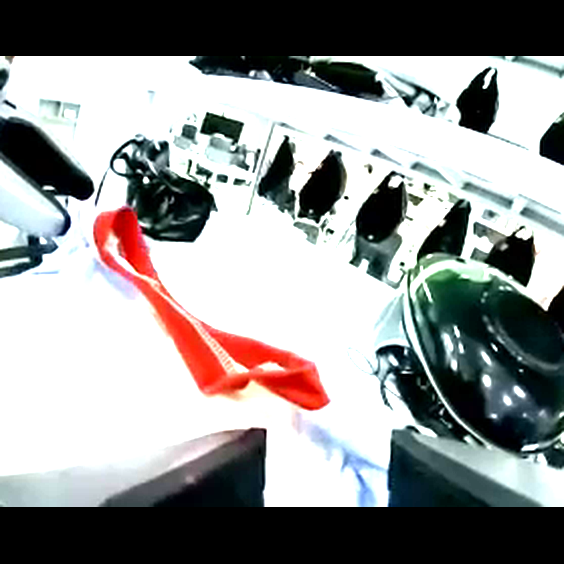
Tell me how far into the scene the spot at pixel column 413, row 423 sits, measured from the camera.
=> 0.422 meters
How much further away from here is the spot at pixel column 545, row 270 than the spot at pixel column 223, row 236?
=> 2.631 meters
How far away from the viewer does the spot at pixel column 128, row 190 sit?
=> 0.920 meters
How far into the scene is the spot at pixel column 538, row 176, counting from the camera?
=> 0.264 meters
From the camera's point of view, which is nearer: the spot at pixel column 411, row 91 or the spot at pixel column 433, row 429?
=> The spot at pixel column 433, row 429
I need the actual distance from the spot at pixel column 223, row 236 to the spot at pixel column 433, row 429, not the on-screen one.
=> 0.840 meters
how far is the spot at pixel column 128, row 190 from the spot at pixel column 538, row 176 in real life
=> 1.032 meters
